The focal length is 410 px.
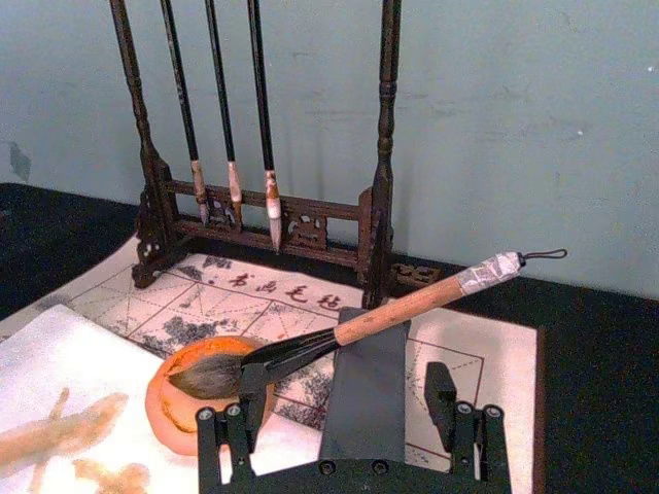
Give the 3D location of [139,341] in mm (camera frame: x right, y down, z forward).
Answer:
(-172, 86, 370)

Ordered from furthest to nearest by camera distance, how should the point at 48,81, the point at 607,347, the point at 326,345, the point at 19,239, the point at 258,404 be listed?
the point at 48,81 > the point at 19,239 > the point at 607,347 > the point at 326,345 > the point at 258,404

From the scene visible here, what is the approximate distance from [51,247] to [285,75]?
39.2 cm

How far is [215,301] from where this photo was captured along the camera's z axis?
1.372 ft

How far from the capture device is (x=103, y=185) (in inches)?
27.03

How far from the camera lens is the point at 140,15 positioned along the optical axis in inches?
19.66

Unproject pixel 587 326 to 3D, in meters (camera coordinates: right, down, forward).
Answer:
(0.234, 0.071, 0.361)

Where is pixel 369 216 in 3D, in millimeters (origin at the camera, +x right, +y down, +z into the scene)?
(35, -26, 340)

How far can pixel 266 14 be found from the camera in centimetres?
43.2

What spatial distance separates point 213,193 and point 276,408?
0.22 meters

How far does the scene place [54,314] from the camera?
1.310 ft

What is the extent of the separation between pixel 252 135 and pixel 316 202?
0.643 ft

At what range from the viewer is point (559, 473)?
0.811 ft

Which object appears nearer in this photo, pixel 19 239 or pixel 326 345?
pixel 326 345

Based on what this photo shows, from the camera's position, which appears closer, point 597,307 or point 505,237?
point 597,307

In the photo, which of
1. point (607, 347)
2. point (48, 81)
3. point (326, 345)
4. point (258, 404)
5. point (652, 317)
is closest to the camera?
point (258, 404)

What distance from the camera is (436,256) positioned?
0.48 metres

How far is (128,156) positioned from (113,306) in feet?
0.99

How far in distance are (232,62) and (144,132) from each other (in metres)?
0.14

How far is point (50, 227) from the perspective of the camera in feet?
1.99

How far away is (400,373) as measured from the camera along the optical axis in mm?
245

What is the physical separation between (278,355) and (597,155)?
1.086 ft

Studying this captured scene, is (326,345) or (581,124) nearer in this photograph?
(326,345)
